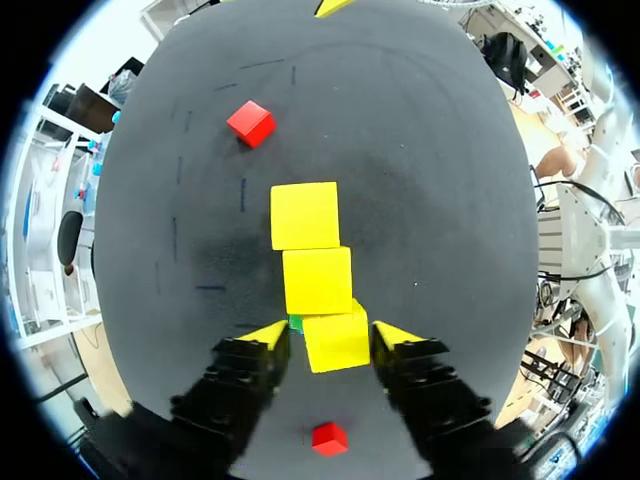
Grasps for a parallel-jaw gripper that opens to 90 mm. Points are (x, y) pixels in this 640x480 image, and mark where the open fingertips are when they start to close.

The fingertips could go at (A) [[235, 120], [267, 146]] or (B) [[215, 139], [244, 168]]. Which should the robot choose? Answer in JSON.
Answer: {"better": "A", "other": "misses"}

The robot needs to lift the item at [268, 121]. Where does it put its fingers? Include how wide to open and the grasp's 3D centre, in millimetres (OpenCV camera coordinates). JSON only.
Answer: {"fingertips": [[224, 123], [287, 139]], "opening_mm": 77, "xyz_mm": [-74, -112, 174]}

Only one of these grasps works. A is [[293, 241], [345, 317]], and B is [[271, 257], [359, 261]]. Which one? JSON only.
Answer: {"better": "B", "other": "too_narrow"}

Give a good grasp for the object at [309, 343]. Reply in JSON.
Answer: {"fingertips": [[274, 284], [363, 267]]}

